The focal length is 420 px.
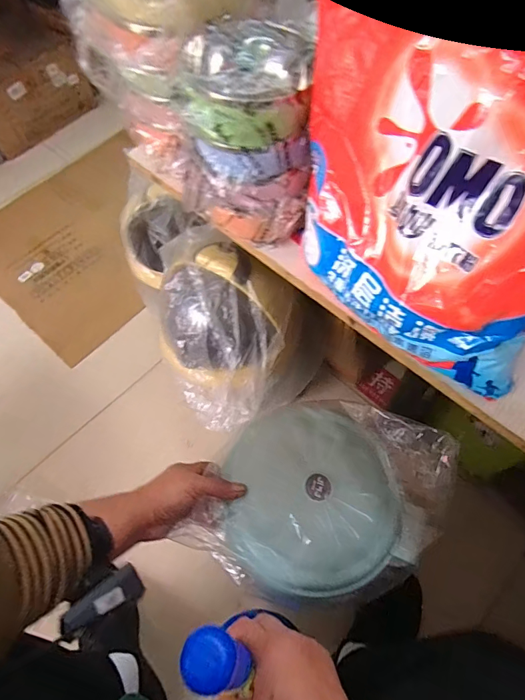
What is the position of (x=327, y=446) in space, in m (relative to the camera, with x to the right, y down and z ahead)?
(0.080, 0.119, 0.514)

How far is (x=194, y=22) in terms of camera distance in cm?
38.0

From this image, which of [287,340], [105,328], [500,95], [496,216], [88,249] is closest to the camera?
[500,95]

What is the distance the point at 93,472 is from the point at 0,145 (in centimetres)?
109.4

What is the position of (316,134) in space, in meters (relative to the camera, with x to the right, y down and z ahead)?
(0.047, -0.186, 0.359)

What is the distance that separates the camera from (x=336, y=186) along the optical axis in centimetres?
35.3

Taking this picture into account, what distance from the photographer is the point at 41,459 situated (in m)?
0.891

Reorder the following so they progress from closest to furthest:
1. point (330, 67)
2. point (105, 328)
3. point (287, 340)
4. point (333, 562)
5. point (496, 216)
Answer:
1. point (496, 216)
2. point (330, 67)
3. point (333, 562)
4. point (287, 340)
5. point (105, 328)

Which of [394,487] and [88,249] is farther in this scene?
[88,249]

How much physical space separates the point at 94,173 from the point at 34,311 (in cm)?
44.5

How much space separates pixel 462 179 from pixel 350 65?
0.397ft

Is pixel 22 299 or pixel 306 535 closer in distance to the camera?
pixel 306 535

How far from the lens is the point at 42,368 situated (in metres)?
0.971

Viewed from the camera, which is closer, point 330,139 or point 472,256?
point 472,256

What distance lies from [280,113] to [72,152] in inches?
54.20

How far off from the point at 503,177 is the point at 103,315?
930 millimetres

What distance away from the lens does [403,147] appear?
1.003 ft

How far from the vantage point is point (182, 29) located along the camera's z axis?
37.5 centimetres

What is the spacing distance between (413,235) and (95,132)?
1.486 meters

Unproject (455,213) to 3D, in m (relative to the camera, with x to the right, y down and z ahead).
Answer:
(0.136, -0.096, 0.293)

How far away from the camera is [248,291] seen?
57.4 centimetres

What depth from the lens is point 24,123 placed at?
132.7 centimetres

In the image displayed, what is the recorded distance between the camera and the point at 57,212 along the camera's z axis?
1189 millimetres
